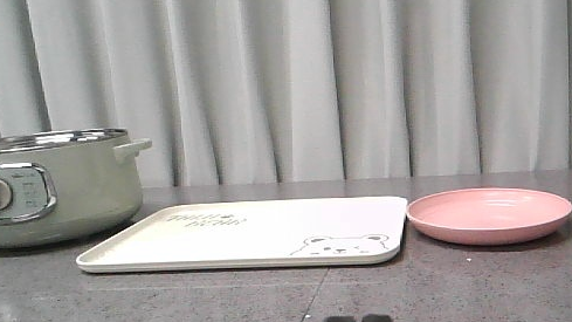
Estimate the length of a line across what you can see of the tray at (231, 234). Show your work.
Real size ≈ 37.9 cm
Opposite edges: (108, 239), (403, 229)
Apparent size = √((403 - 108)² + (239 - 229)²) = 295 px
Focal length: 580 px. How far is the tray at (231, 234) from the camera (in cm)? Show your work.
Distance = focal length · real size / apparent size = 580 · 37.9 / 295 = 74.5 cm
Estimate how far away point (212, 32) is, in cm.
109.0
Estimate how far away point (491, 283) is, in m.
0.556
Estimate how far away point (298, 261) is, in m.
0.640
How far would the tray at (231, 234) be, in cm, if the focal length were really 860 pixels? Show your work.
Distance = focal length · real size / apparent size = 860 · 37.9 / 295 = 110.5 cm
